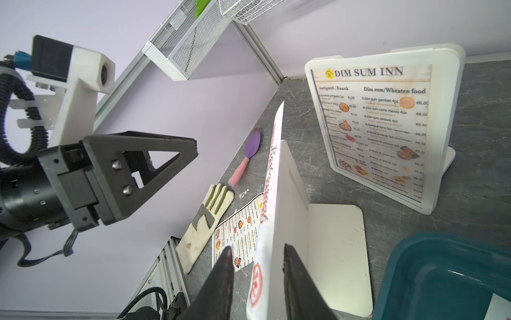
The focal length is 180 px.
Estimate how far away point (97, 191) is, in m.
0.13
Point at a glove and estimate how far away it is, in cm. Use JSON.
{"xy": [219, 198], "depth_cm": 57.5}
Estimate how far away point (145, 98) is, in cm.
52.5
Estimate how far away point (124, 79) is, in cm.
47.2
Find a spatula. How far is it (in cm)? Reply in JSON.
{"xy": [254, 138], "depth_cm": 61.9}
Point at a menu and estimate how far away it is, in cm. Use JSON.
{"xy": [373, 99], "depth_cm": 21.3}
